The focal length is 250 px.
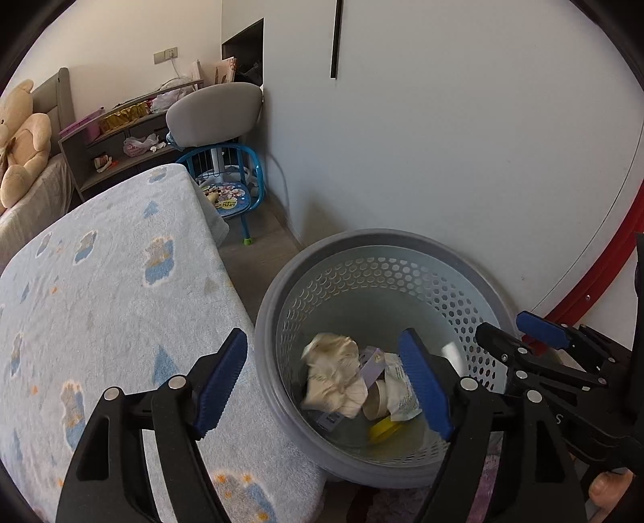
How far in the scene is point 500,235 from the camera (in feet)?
0.81

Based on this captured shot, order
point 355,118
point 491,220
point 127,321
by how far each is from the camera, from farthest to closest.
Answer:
point 355,118
point 491,220
point 127,321

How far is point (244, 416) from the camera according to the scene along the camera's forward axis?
0.546ft

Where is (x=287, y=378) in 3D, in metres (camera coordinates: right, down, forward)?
(-0.032, 0.092, 0.205)

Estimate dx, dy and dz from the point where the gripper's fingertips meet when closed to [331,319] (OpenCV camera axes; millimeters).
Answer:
(11, 27, 214)

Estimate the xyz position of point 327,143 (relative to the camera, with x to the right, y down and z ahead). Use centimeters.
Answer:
(0.9, -30.4, 51.6)

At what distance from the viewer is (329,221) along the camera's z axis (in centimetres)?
65.3

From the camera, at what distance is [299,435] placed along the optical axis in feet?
0.46

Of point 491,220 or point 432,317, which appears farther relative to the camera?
point 432,317

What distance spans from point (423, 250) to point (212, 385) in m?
0.27

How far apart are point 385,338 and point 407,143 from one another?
321 mm

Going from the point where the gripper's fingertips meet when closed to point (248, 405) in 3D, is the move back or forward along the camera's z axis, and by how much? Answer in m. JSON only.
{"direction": "forward", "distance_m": 0.042}

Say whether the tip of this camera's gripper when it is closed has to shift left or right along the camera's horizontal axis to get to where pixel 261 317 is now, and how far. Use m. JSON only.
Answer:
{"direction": "left", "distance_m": 0.050}

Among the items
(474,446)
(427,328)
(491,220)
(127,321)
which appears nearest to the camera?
(474,446)

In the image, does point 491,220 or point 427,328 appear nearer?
point 491,220

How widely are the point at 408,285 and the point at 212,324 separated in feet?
0.81

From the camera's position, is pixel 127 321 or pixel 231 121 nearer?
pixel 127 321

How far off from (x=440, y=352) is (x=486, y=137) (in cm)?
29.4

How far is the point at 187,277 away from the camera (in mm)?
253

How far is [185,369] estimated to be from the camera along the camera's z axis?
0.19 meters

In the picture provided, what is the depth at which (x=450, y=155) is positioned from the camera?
0.27 meters

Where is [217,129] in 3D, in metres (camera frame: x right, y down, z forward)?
(-0.381, -0.521, 0.716)

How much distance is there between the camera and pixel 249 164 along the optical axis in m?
1.07

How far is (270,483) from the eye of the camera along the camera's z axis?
0.13 meters

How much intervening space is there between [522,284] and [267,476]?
1.099 ft

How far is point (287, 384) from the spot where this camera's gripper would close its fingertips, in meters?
0.08

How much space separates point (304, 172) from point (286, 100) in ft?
0.79
